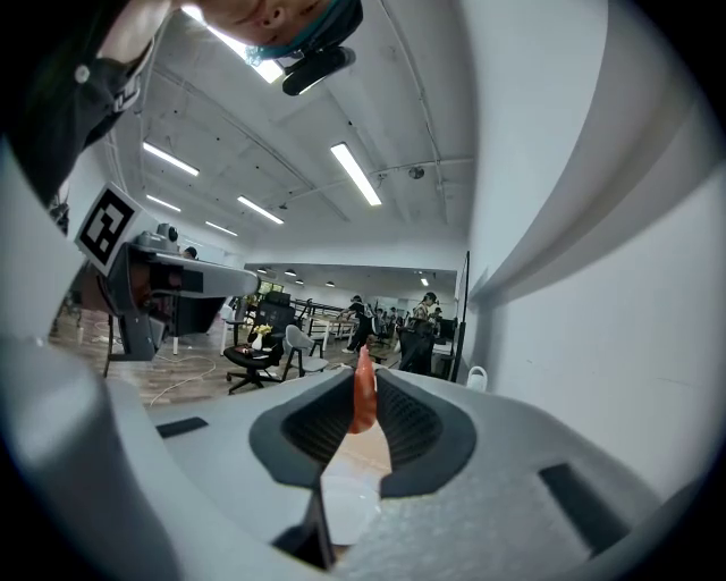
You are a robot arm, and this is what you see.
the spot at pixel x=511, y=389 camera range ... 711 mm
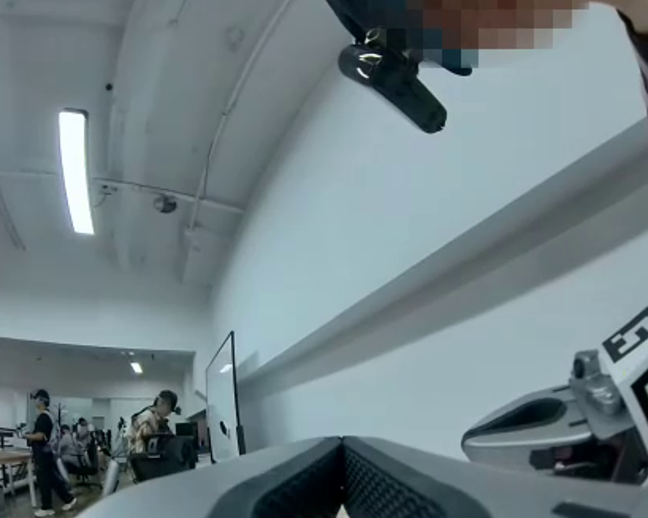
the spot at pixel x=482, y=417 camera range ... 469 mm
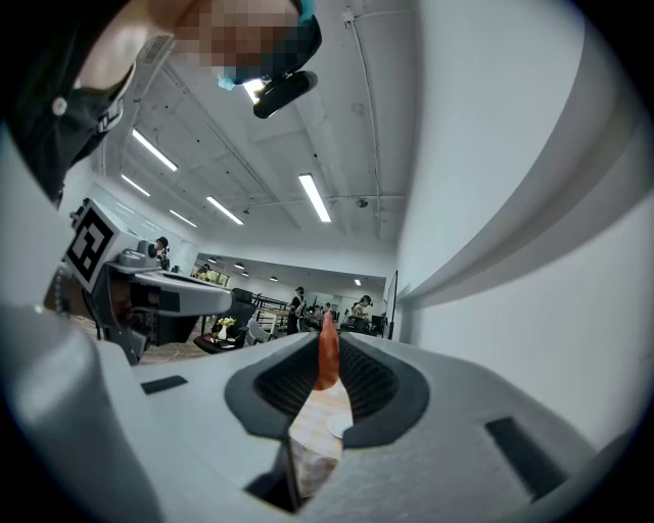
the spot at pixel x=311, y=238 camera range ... 4535 mm
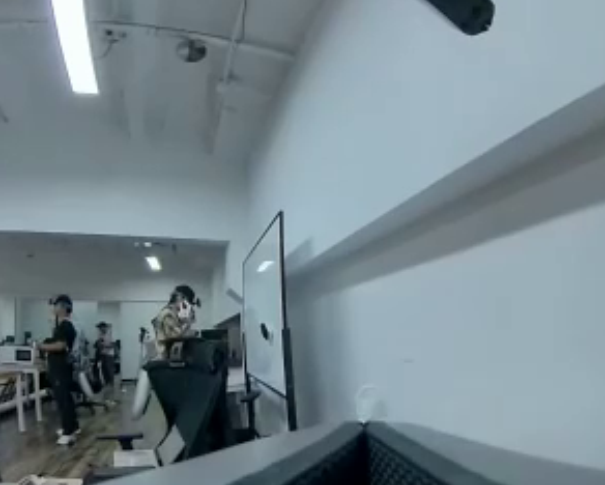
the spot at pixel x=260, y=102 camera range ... 2652 mm
